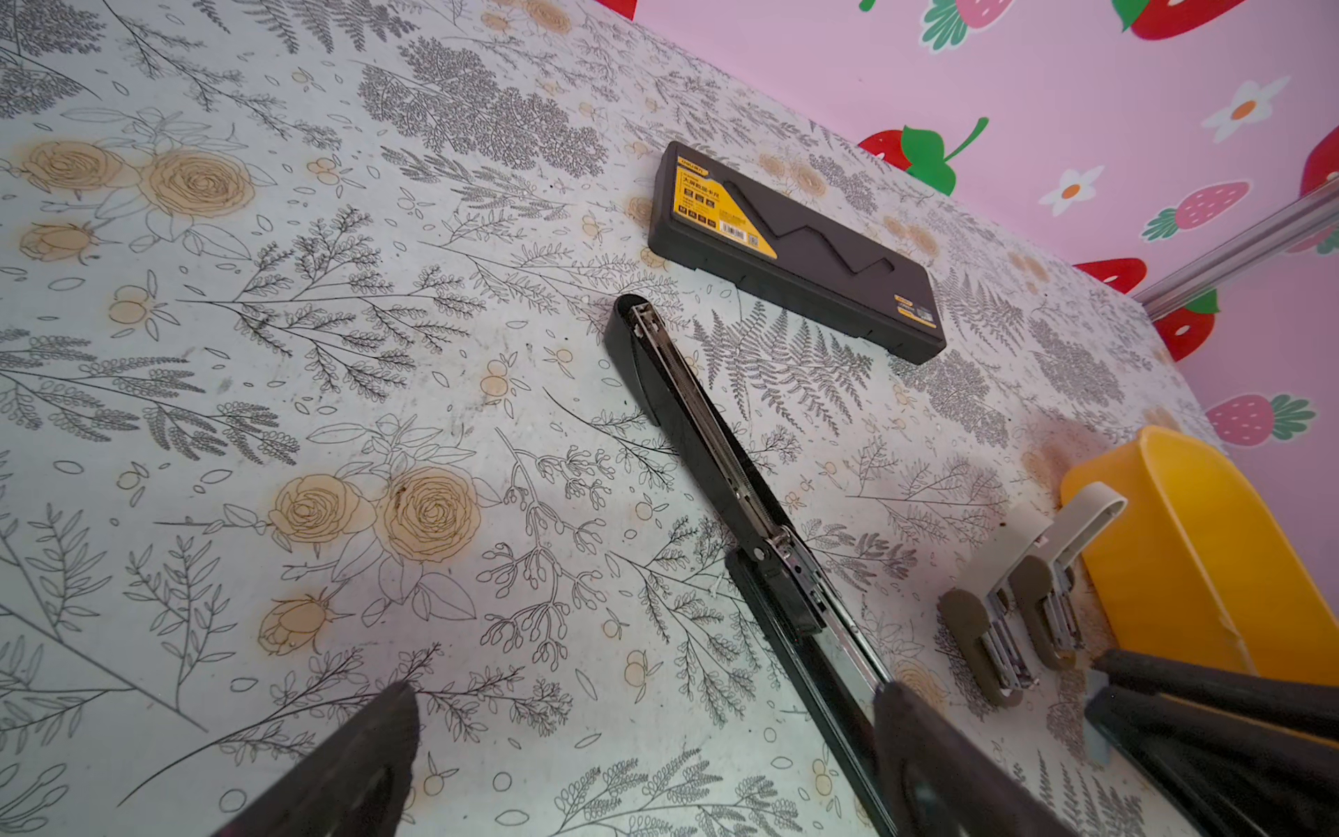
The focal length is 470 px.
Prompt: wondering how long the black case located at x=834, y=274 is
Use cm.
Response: Somewhere around 24.7 centimeters.

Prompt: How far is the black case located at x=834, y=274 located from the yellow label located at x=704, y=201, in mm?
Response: They're about 112 millimeters apart.

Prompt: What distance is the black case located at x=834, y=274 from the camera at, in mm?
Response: 349 millimeters.

